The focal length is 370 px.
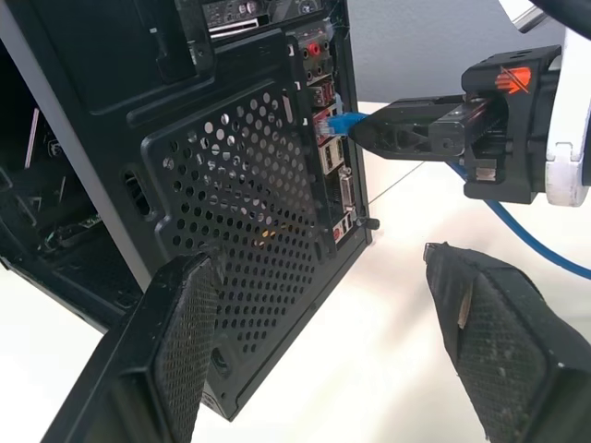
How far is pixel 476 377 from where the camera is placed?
7.6 centimetres

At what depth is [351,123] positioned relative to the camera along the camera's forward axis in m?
0.21

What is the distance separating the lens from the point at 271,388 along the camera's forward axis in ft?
0.75

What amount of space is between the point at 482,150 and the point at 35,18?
0.539 ft

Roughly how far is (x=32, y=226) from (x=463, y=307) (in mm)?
471

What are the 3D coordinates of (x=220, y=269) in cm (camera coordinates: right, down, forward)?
(-2.1, 1.3, 10.4)

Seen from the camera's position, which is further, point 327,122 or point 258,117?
point 327,122

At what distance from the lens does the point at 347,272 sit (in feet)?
0.99

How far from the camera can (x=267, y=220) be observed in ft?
0.69

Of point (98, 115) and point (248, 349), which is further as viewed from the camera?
point (248, 349)

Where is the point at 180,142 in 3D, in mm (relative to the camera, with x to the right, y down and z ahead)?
(-48, -34, 152)

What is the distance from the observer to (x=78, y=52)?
11.6 centimetres

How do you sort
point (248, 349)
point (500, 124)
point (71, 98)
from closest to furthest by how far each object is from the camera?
1. point (71, 98)
2. point (500, 124)
3. point (248, 349)

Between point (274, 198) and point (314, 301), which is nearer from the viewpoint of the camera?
point (274, 198)

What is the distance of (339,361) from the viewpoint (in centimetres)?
23.3

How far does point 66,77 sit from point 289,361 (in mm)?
200

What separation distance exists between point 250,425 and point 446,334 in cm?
16.2

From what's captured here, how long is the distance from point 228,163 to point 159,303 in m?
0.11

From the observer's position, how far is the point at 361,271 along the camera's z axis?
0.988 ft

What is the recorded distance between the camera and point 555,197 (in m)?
0.14

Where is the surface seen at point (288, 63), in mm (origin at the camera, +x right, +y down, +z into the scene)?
(-4, -86, 195)

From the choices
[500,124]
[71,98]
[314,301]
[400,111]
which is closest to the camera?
[71,98]

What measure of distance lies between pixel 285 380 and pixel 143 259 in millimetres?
130
